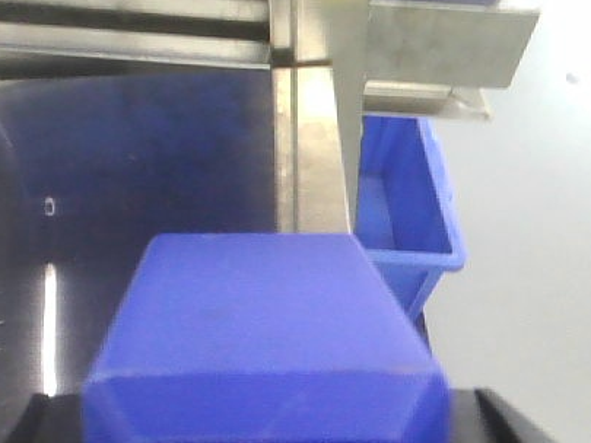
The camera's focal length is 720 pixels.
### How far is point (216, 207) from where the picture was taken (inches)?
16.0 inches or so.

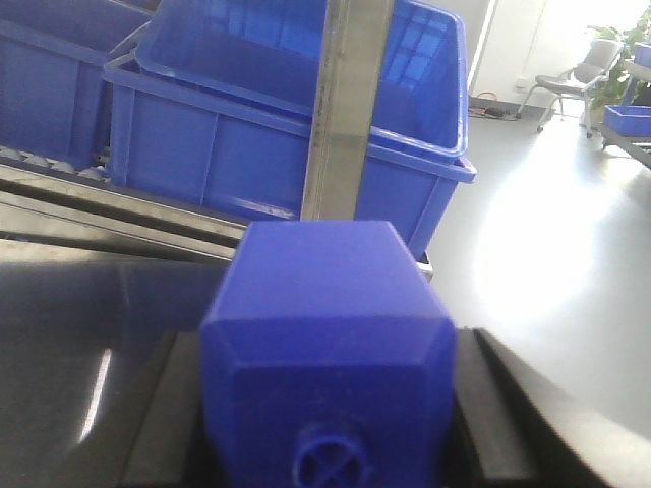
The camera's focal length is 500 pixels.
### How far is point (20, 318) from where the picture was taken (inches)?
19.6 inches or so.

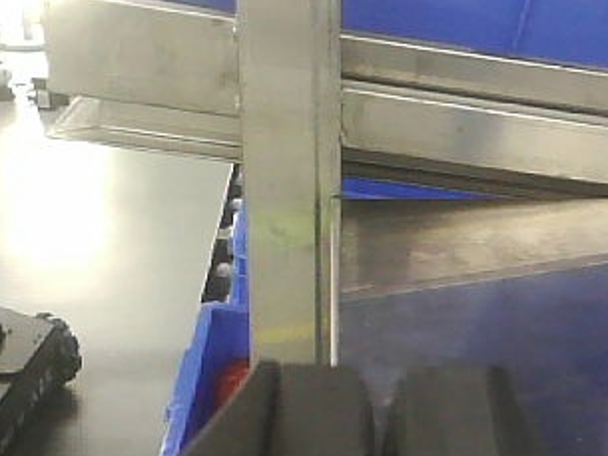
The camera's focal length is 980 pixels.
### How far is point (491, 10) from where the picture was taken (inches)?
28.7 inches or so.

